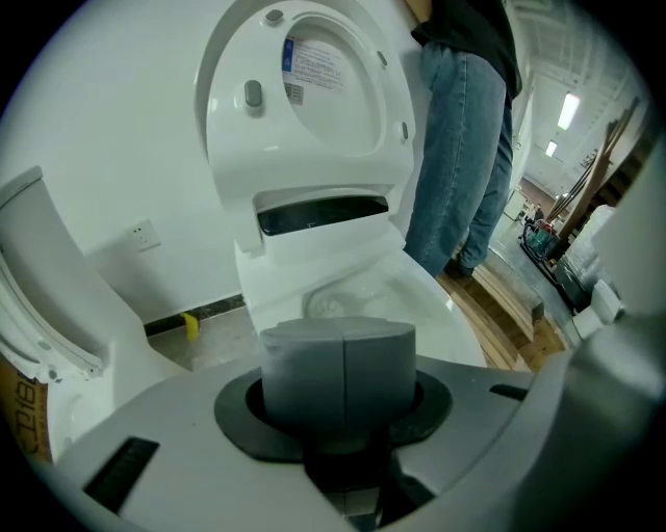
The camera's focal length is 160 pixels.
**Question:** Tell which is farther away: the spot at pixel 299,130 or the spot at pixel 250,142.
A) the spot at pixel 299,130
B) the spot at pixel 250,142
**Answer:** A

**Question:** i need the depth for the spot at pixel 385,140
A) 11.4 centimetres
B) 108.5 centimetres
C) 51.2 centimetres
D) 24.2 centimetres
**Answer:** D

**Question:** Where along the depth axis is the spot at pixel 457,277, counting from the camera?
A) 79.0 centimetres
B) 150.5 centimetres
**Answer:** A

**Question:** 100 centimetres — is the spot at pixel 198,334 closer than that to the camera?
A) No
B) Yes
**Answer:** B

**Question:** Of the spot at pixel 298,234 and the spot at pixel 445,185, which one is farther from the camera?
A) the spot at pixel 445,185
B) the spot at pixel 298,234
**Answer:** A

**Question:** In the actual world, the spot at pixel 298,234 is how far from the spot at pixel 299,130?
A) 6.7 centimetres
B) 14.7 centimetres
C) 32.0 centimetres
D) 69.9 centimetres
**Answer:** B

**Question:** Taking depth into account, what's the distance between the spot at pixel 445,185 and the spot at pixel 198,334?
A) 103.5 centimetres
B) 63.0 centimetres
**Answer:** A

